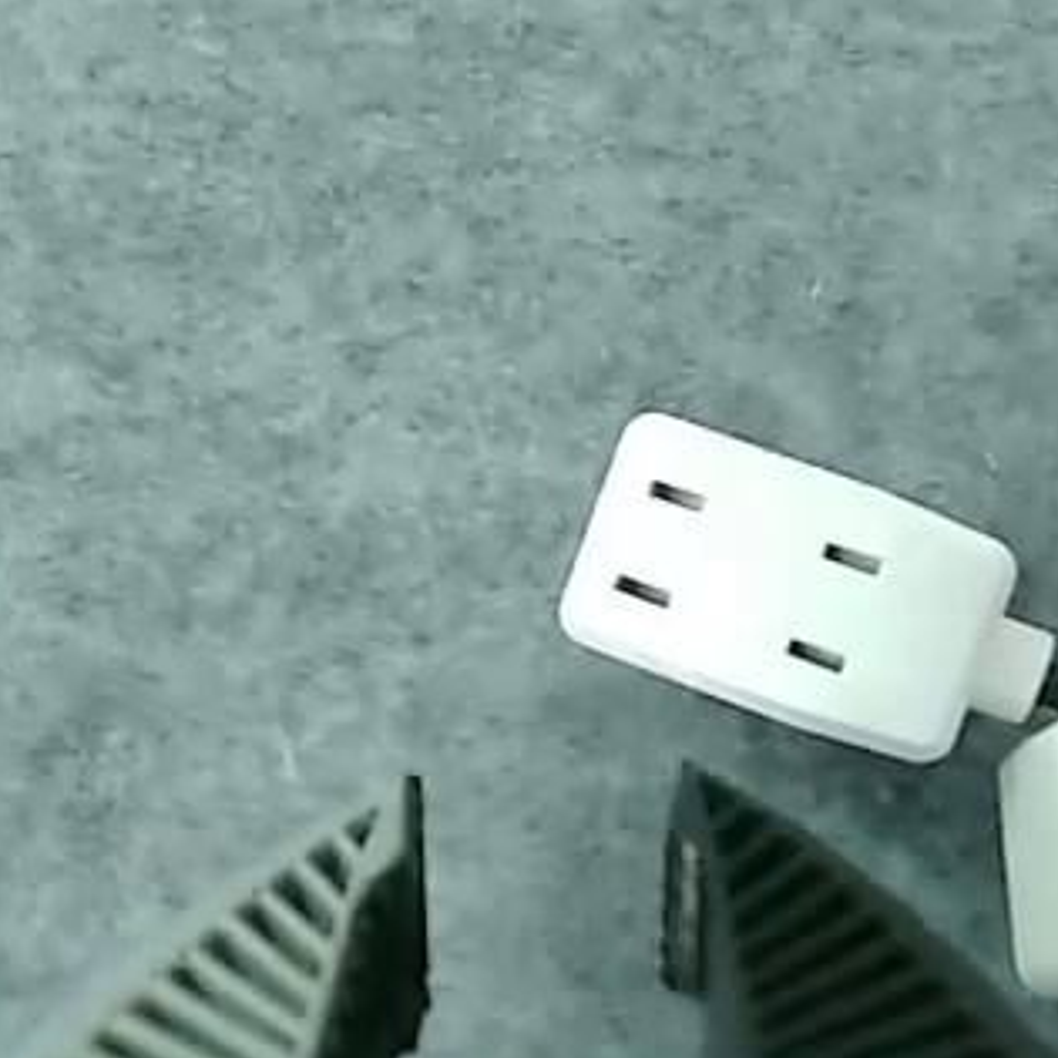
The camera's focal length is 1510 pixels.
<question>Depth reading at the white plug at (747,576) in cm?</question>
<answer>18</answer>
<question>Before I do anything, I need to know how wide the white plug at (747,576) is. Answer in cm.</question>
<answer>3</answer>
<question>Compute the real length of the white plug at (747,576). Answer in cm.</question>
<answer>6</answer>
